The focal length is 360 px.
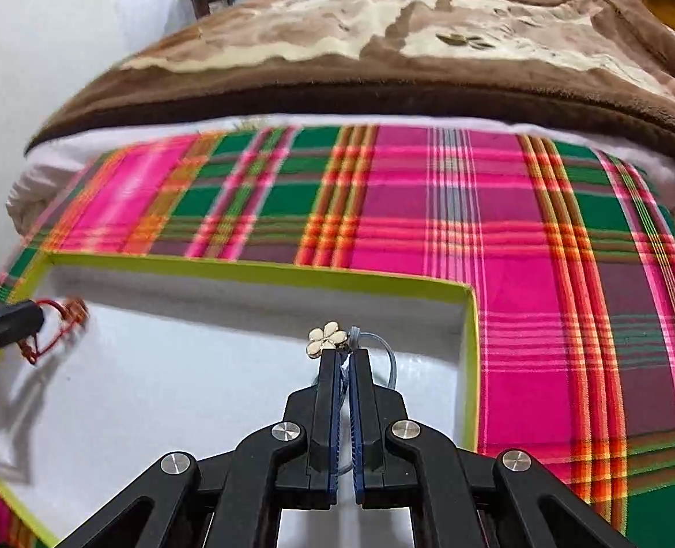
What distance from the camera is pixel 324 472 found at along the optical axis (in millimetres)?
65

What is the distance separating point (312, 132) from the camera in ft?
0.900

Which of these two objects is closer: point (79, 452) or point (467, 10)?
point (79, 452)

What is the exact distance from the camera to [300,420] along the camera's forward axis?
0.080m

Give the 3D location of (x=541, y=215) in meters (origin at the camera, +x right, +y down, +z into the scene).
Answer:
(0.122, -0.035, 0.186)

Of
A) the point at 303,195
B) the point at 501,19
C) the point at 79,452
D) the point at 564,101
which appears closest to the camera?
the point at 79,452

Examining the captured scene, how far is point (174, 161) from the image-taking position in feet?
0.945

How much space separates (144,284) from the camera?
0.592 feet

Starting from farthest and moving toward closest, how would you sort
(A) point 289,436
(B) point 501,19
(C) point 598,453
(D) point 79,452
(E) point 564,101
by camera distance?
(B) point 501,19 → (E) point 564,101 → (D) point 79,452 → (C) point 598,453 → (A) point 289,436

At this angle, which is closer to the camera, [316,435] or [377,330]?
[316,435]

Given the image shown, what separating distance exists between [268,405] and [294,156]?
0.608ft

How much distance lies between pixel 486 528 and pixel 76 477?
18.9cm

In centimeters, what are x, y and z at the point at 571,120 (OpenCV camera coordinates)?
(25.6, -16.8, 30.0)

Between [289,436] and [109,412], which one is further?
[109,412]

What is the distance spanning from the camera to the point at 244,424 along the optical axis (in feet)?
0.458

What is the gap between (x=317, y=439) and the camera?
0.242 ft

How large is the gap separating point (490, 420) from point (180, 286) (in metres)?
0.161

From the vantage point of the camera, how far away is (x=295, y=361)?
0.155m

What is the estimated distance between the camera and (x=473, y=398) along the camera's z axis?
107 millimetres

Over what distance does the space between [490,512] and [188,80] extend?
2.397 ft

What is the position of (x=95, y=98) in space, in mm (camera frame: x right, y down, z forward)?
(-495, -357, 533)

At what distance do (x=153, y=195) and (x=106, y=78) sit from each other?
0.661 metres

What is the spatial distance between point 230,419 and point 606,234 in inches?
9.03
